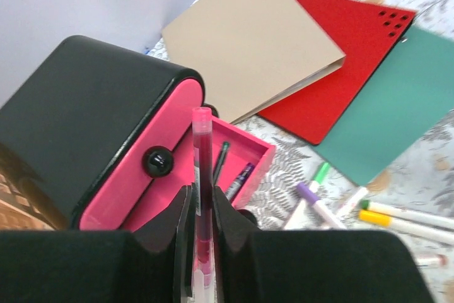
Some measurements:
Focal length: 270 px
**Question:** How far would the fingers have to move in a straight line to touch the teal-capped marker at pixel (453, 224)? (in cm) Leave out the unit.
**Answer:** 29.5

